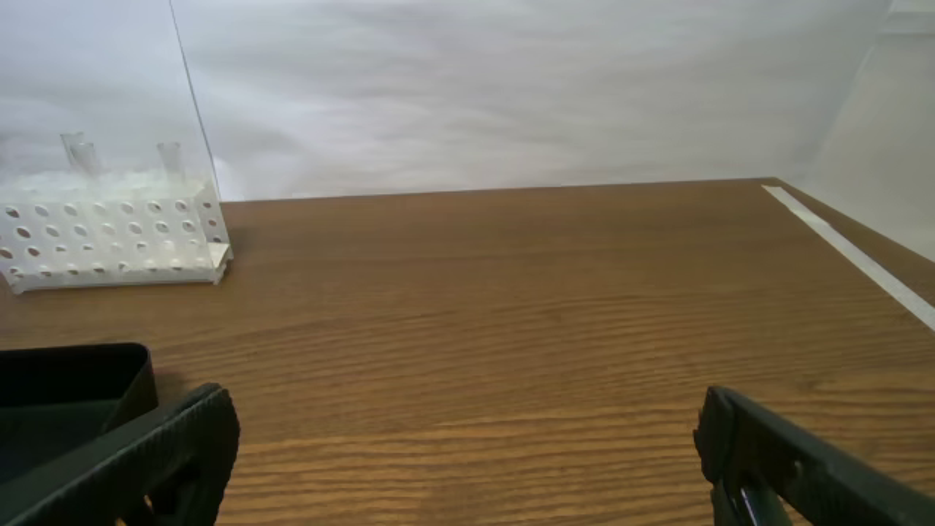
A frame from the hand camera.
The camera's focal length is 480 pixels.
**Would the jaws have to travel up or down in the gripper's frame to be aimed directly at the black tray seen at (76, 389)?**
down

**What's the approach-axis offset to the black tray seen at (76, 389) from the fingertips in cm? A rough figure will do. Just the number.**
16

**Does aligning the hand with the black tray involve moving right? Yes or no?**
No

